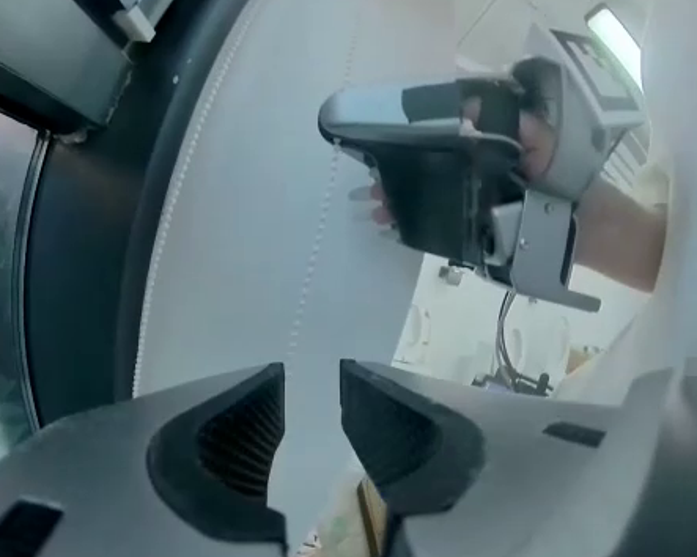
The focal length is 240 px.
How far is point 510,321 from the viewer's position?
1.858 meters

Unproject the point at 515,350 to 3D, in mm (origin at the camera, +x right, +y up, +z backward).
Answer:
(1387, -608, -1810)

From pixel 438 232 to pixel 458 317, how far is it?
194.9 centimetres

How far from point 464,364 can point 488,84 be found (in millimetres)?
2211

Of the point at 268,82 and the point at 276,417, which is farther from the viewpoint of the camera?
the point at 268,82

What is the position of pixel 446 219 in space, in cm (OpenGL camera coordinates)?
(5.8, 3.3, -13.4)

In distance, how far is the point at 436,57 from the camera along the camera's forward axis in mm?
184

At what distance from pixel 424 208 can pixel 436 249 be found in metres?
0.032

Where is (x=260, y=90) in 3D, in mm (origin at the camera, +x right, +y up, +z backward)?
(-74, 169, -164)

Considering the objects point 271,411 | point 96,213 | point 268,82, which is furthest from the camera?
point 268,82

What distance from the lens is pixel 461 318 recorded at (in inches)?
74.12

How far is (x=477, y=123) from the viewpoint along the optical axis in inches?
3.64

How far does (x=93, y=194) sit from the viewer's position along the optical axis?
10.9cm

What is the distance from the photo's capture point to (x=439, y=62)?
0.186 meters

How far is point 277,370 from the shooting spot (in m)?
0.094

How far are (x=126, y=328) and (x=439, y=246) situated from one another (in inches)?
9.32

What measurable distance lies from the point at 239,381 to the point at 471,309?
82.84 inches

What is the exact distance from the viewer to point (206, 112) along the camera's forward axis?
0.156 meters

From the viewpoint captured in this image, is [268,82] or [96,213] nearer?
[96,213]

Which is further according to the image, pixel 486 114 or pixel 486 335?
pixel 486 335

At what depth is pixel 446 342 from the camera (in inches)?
73.60

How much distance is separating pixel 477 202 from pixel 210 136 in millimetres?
211

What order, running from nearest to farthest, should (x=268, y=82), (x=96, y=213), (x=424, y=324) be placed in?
(x=96, y=213) < (x=268, y=82) < (x=424, y=324)
